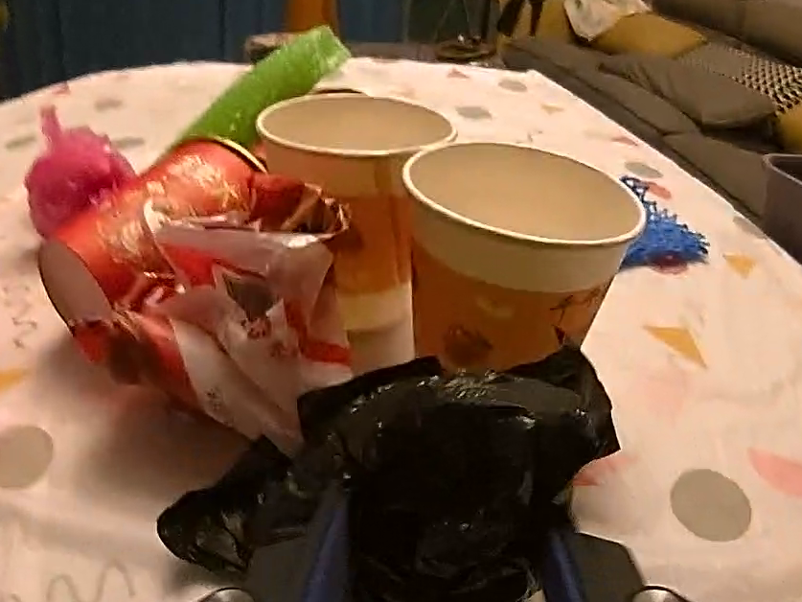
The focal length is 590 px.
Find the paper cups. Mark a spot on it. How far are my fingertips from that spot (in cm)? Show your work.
Where the fingertips would meet: pixel (443, 506), depth ≈ 13.1 cm
Paper cups: pixel (518, 250), depth ≈ 14.4 cm
Forward = object depth − fingertip depth = 14.4 − 13.1 = 1.3 cm
Right of the fingertips ≈ 1.9 cm
Down from the fingertips ≈ -6.0 cm
Distance = √(forward² + right² + down²) = √(1.3² + 1.9² + (-6.0)²) = 6.4 cm
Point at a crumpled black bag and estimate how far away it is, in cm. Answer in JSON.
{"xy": [441, 480], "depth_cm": 10.4}
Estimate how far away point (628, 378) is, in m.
0.229
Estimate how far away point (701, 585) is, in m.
0.156
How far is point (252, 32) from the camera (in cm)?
270.0
